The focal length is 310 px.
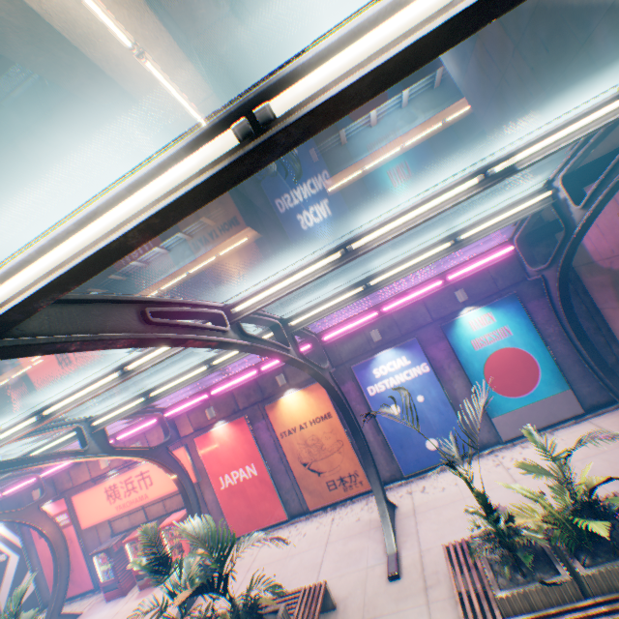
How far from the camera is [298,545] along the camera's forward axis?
416 inches

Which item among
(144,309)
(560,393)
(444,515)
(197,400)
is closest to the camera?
(144,309)

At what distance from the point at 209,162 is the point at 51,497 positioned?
62.2ft

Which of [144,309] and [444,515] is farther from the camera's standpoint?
[444,515]

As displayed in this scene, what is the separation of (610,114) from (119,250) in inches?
251

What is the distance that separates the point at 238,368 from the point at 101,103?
964cm

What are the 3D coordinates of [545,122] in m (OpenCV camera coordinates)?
(6.37, -5.04, 8.34)

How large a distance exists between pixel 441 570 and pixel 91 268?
9.12 metres

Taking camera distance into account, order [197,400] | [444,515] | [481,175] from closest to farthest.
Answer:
[481,175], [444,515], [197,400]

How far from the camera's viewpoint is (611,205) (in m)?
7.65

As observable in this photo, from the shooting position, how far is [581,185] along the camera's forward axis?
22.4 feet

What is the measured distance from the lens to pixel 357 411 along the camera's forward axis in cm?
1180

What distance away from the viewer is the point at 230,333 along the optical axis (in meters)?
5.50

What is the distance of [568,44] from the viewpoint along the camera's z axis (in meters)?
6.73

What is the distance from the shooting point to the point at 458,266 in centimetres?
1007

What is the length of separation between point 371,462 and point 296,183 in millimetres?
11936

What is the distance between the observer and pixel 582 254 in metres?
9.46

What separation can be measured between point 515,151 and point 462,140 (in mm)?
19765

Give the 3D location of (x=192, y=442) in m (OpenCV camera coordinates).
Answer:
(-5.05, 5.76, 13.41)

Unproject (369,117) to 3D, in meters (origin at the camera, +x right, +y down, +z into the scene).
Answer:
(3.07, -9.77, 15.74)

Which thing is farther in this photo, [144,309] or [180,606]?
[180,606]

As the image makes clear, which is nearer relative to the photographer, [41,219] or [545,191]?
[545,191]

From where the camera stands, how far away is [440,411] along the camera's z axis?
432 inches
